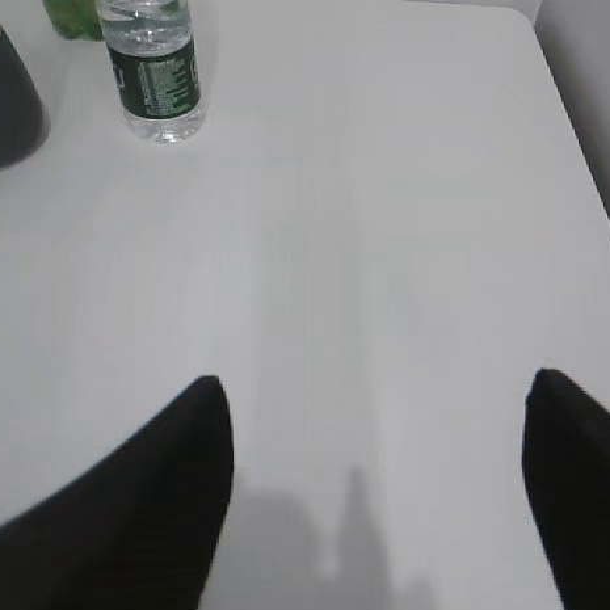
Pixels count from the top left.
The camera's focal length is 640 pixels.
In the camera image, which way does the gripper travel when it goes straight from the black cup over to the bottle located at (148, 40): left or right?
right
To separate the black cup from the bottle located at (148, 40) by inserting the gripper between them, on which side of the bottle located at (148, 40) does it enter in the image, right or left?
left
